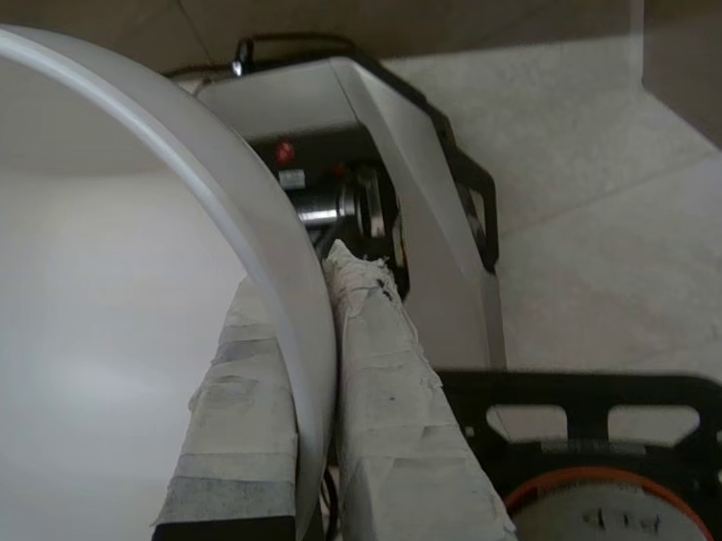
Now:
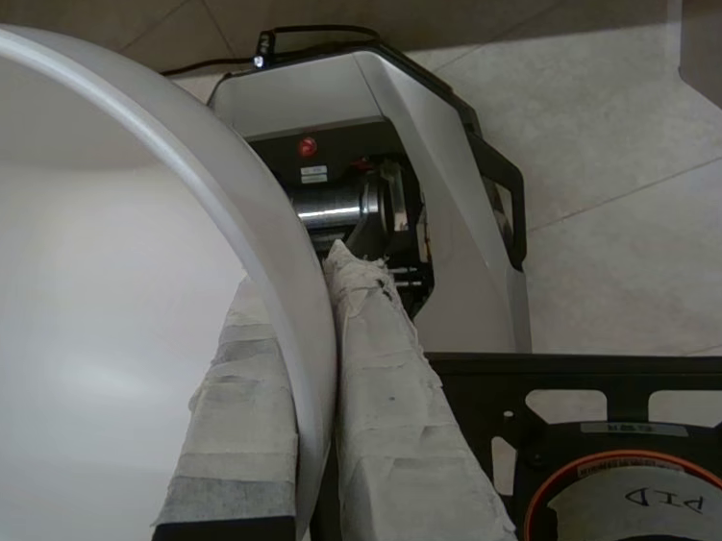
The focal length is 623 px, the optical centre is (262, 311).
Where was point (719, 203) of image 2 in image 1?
[682, 208]
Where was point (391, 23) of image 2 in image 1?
[367, 32]
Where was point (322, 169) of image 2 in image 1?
[300, 174]
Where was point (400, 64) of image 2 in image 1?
[375, 73]
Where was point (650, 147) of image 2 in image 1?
[616, 154]
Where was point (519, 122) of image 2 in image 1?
[491, 129]
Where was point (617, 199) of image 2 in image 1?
[586, 204]
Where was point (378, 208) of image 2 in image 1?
[355, 212]
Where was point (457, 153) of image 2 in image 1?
[430, 159]
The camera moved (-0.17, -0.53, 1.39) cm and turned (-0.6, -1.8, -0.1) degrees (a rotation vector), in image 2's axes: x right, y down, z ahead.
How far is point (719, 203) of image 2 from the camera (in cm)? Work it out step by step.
Match in image 1: (682, 208)
Lens distortion: small
Without the rotation = (682, 208) rotated by (0.6, 1.8, 0.1) degrees = (712, 200)
Shift in x = 712 - 719 = -7 px, too small to triangulate
Estimated depth ≈ 102.9 cm
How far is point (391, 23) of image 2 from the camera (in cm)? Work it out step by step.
Match in image 1: (367, 32)
Lens distortion: small
Without the rotation = (367, 32) rotated by (0.6, 1.8, 0.1) degrees = (388, 23)
Shift in x = 388 - 391 = -3 px, too small to triangulate
Estimated depth ≈ 106.1 cm
